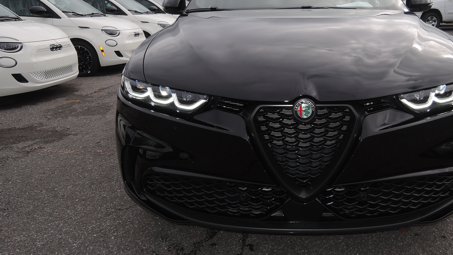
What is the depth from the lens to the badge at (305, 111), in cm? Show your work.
Edge pixels: (292, 109), (316, 109)
Real size across the line of sight ≈ 8.4 cm
Apparent size = 316 − 292 = 24 px
Focal length ≈ 390 px
Depth = focal length × real size ÷ apparent size = 390 × 8.4 ÷ 24 = 136.5 cm
